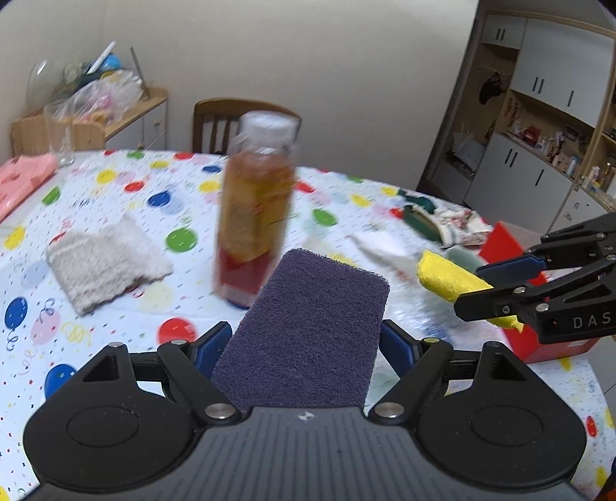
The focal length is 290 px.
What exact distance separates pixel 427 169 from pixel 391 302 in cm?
302.4

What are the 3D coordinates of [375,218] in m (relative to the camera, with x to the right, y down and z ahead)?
(0.124, -0.067, 0.495)

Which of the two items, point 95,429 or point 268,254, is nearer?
point 95,429

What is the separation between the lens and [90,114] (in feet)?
1.669

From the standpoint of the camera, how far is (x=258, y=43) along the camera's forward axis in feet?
2.862

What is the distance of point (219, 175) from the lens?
492 millimetres

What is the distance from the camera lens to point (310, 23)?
843 mm

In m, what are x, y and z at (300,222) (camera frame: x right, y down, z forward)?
(-0.007, -0.052, 0.430)

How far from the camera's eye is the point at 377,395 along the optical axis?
0.760 feet

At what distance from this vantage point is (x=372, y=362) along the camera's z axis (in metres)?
0.117

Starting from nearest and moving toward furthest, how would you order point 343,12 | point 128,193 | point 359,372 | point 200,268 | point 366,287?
point 359,372 < point 366,287 < point 200,268 < point 128,193 < point 343,12

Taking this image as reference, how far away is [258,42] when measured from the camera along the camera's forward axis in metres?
0.867

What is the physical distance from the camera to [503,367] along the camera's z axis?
0.239 ft

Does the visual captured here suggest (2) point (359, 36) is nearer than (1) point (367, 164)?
Yes

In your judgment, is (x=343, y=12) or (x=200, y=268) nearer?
(x=200, y=268)

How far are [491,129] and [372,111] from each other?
1.716 metres

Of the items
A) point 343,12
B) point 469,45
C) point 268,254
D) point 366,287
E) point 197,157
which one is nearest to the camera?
point 366,287

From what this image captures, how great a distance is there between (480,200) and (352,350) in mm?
2635

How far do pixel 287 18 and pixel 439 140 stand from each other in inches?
94.92

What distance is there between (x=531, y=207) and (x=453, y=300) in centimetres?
221.9

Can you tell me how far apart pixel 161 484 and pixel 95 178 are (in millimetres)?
551

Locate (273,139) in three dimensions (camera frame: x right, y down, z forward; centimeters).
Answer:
(-2.4, -8.6, 20.0)

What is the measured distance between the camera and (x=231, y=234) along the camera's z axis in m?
0.234
